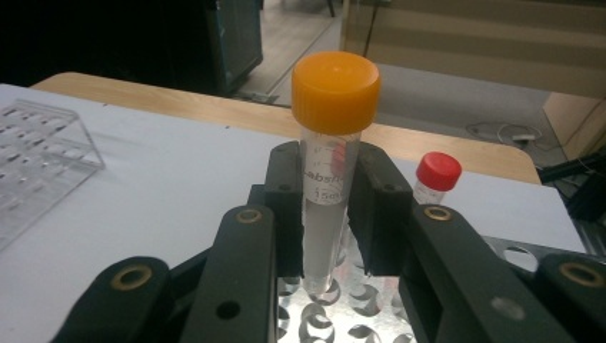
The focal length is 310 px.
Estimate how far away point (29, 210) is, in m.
0.293
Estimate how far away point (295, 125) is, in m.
0.464
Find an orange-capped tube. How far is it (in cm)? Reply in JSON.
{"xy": [335, 75], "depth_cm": 6.1}
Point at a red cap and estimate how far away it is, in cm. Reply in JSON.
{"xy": [438, 170], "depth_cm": 15.9}
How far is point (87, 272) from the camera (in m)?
0.258
